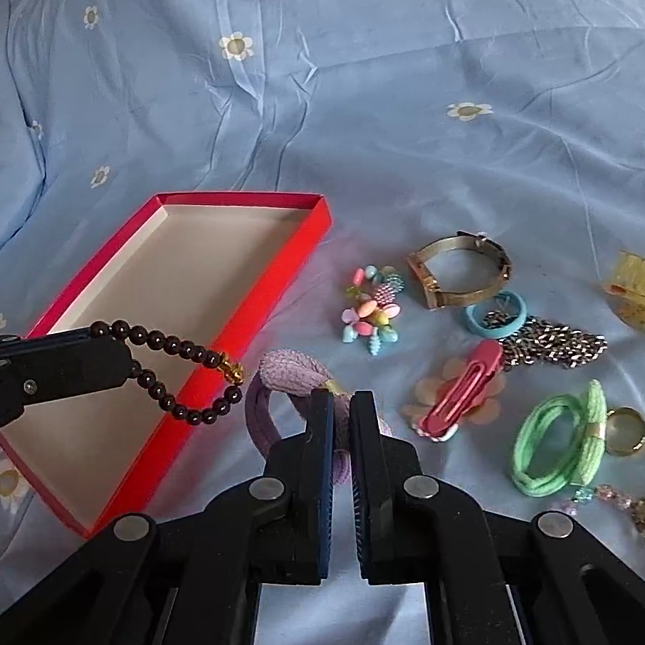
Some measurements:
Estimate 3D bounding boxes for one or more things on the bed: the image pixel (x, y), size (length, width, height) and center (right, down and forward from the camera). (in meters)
1. green hair tie: [579, 463], [0.044, 0.034, 0.016], [0.097, 0.053, 0.156] m

